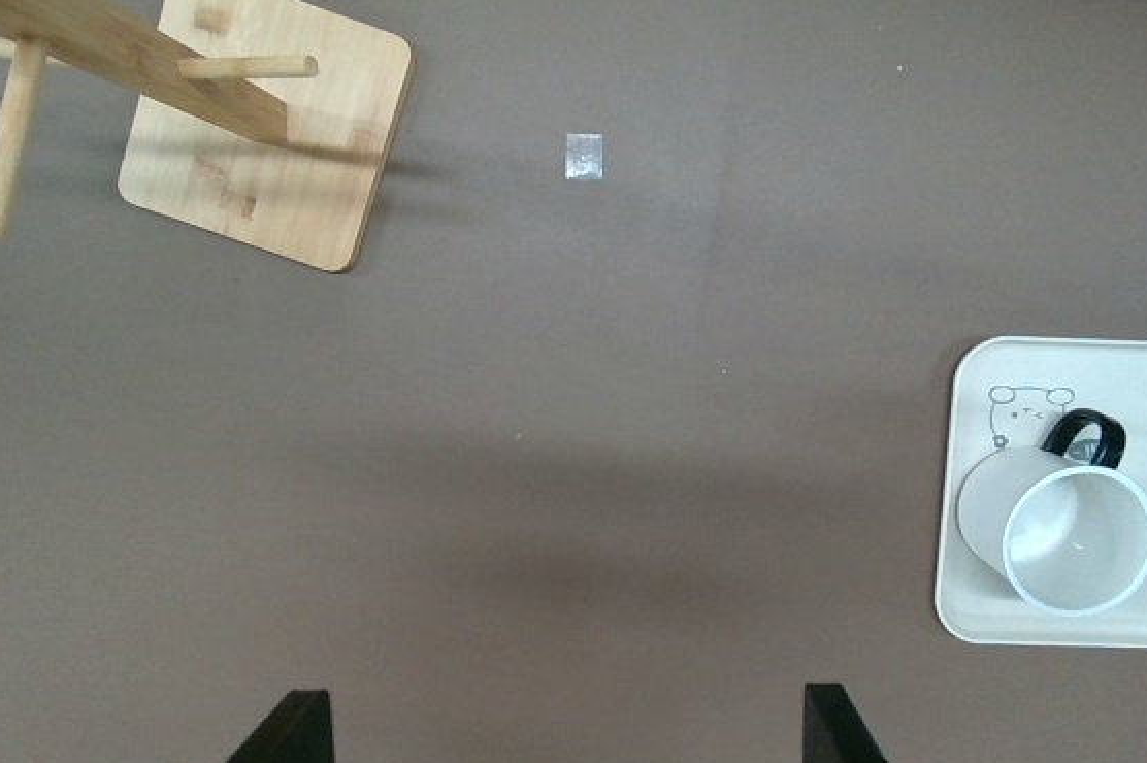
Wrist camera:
gripper aperture needed for the cup? (in centimetres) 9.6 centimetres
What's the distance between the cup at (1067, 528) and the black handle at (1077, 419)? (in centimetres) 8.7 centimetres
How far does the camera sit from the black handle? (in centimetres) 52.7 centimetres
